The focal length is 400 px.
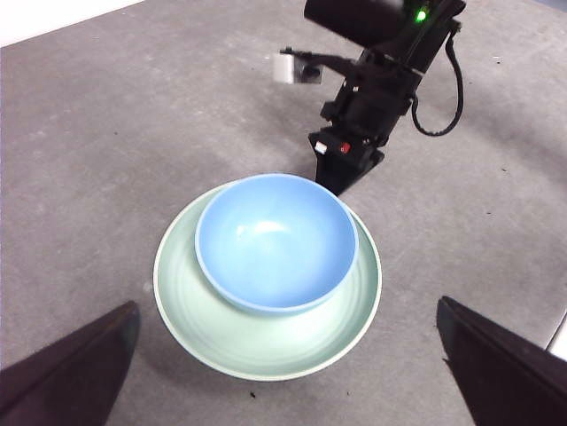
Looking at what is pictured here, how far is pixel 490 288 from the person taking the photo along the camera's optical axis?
0.388 metres

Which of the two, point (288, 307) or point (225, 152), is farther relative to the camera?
point (225, 152)

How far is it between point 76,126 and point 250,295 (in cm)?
33.0

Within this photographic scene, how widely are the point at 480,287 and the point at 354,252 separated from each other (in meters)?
0.146

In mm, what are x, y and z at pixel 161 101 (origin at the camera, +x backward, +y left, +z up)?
(-543, 173, 151)

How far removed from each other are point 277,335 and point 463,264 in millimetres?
209

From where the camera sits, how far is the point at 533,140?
1.752 feet

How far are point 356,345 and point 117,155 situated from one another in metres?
0.340

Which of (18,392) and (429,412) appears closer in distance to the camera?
(18,392)

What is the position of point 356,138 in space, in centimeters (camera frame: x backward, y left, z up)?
(-37.9, -6.3, 7.1)

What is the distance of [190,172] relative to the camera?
462 mm

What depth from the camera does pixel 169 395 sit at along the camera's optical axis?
0.312 meters

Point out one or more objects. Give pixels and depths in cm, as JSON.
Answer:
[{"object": "blue bowl", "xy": [275, 240], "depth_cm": 38.1}, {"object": "green plate", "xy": [267, 351], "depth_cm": 30.7}]

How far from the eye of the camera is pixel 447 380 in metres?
0.331

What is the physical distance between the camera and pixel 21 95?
53.4 centimetres

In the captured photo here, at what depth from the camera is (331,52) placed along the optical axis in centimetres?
64.7

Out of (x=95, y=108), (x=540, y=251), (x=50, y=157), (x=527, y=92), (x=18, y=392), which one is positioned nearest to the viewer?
(x=18, y=392)

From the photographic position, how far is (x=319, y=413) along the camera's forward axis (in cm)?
31.1
